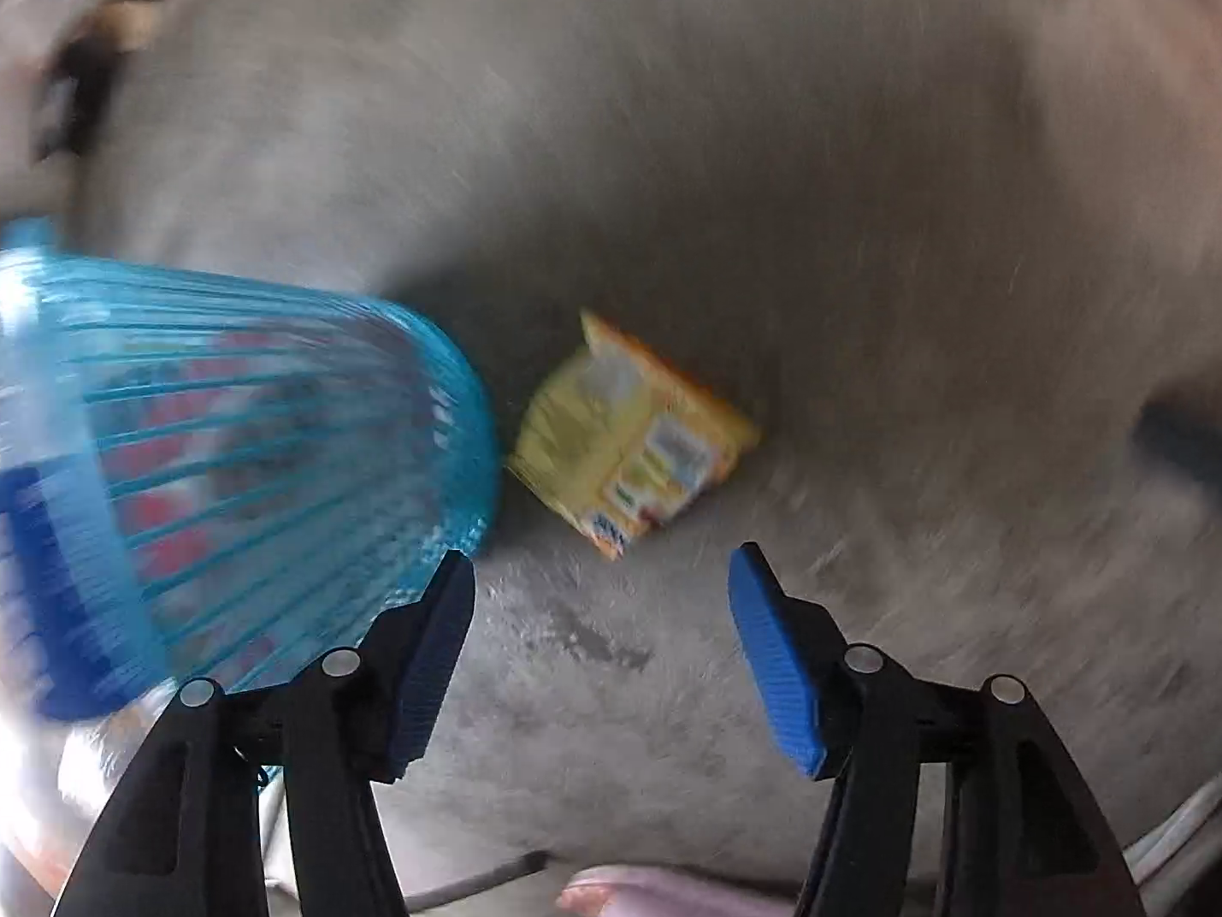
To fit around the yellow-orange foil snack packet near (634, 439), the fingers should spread 88 millimeters.
